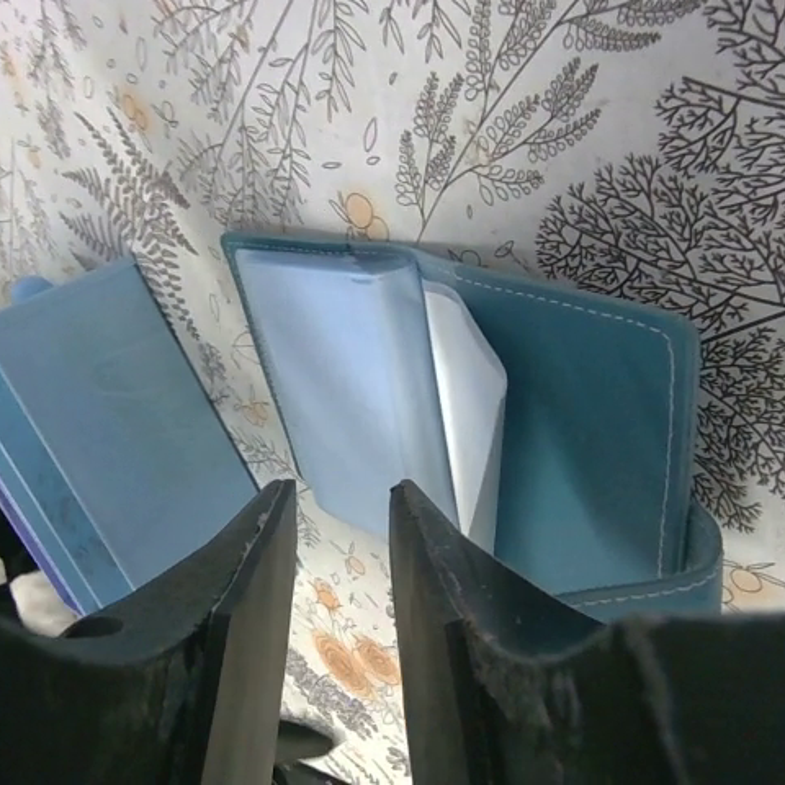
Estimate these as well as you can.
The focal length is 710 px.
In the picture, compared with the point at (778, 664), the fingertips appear higher.
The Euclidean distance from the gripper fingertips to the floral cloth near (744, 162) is 3.7 in.
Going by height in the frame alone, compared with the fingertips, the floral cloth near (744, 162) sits higher.
